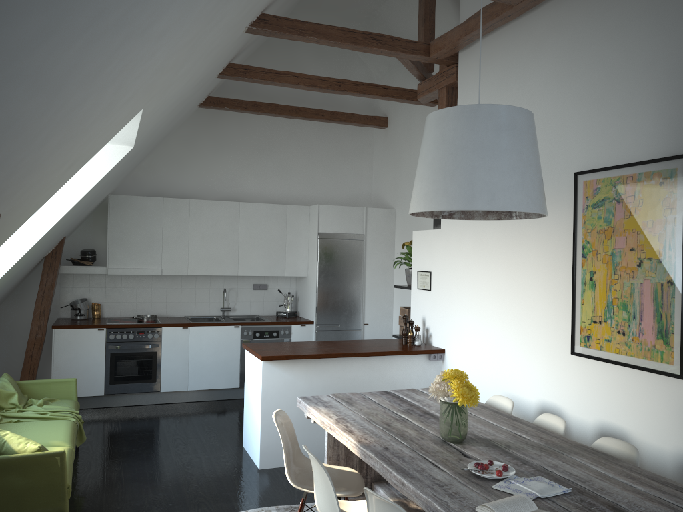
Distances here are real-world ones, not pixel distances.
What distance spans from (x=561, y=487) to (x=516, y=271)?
217cm

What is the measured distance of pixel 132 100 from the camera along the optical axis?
9.89 feet

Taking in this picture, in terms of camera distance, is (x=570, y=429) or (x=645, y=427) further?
(x=570, y=429)

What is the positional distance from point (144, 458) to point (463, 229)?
3.31 metres

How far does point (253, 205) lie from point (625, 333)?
16.0 ft

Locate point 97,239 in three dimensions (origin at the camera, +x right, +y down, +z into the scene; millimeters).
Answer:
(-2928, -204, 7084)

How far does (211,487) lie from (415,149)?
4.59 m

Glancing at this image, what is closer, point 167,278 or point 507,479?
point 507,479

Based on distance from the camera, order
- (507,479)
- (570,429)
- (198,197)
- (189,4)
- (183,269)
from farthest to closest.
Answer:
(198,197) > (183,269) > (570,429) > (507,479) > (189,4)

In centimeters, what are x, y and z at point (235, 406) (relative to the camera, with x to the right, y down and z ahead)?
(-120, 170, 669)

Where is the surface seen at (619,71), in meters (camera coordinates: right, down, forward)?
(1.67, -1.11, 3.55)

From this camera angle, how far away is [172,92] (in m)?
4.09

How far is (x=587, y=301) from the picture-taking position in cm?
371

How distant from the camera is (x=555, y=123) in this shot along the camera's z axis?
4049 mm

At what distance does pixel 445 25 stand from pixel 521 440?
4.97m

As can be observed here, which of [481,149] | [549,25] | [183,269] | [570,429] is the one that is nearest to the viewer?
[481,149]

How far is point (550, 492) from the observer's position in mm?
2386

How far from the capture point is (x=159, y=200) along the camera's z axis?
272 inches

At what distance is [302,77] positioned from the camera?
6.16 metres

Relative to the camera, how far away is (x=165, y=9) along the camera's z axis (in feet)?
6.80

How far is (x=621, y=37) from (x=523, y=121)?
127cm

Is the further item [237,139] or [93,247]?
[237,139]

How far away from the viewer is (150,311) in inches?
288
